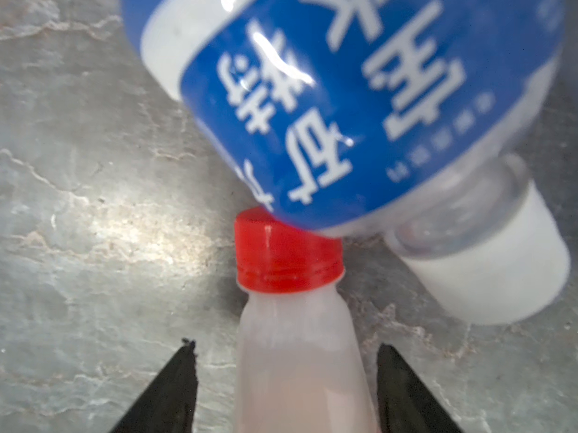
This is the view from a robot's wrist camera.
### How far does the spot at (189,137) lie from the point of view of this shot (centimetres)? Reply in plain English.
The range from the camera to the spot at (189,137) is 9.9 centimetres.

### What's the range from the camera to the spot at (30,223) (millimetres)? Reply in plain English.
The estimated depth of the spot at (30,223) from the camera is 107 millimetres.

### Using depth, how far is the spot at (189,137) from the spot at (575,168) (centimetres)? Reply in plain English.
Measured in 3D, the distance from the spot at (189,137) to the spot at (575,168) is 12.6 centimetres.

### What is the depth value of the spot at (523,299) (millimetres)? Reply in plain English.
The spot at (523,299) is at a depth of 65 millimetres.

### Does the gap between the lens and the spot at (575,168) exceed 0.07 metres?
Yes.

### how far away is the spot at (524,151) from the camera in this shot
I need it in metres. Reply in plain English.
Looking through the camera, the spot at (524,151) is about 0.101 metres away.

